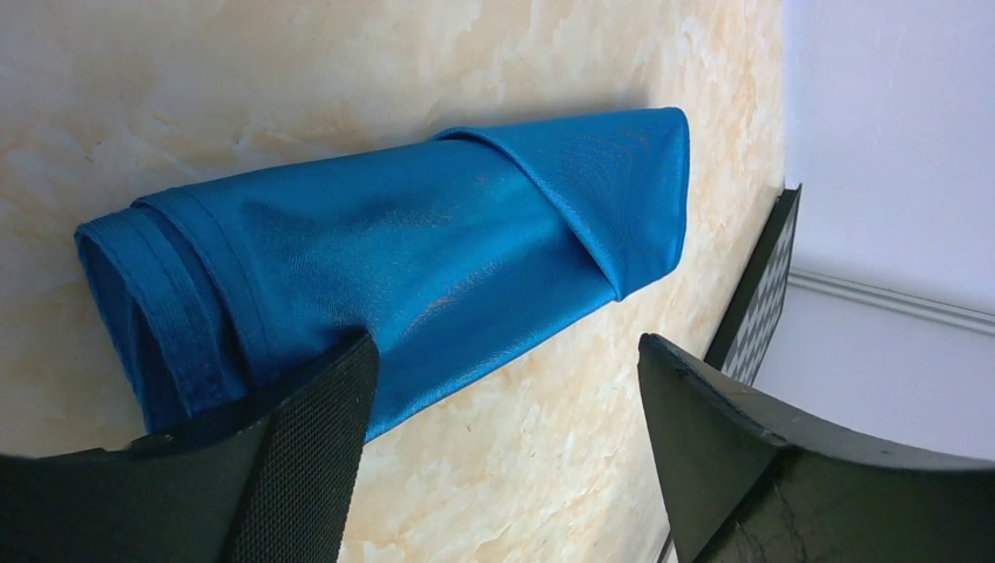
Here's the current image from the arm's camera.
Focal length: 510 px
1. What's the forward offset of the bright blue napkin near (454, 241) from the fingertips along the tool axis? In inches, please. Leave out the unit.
0.8
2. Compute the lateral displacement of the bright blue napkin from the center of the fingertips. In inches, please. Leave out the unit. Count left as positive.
0.6
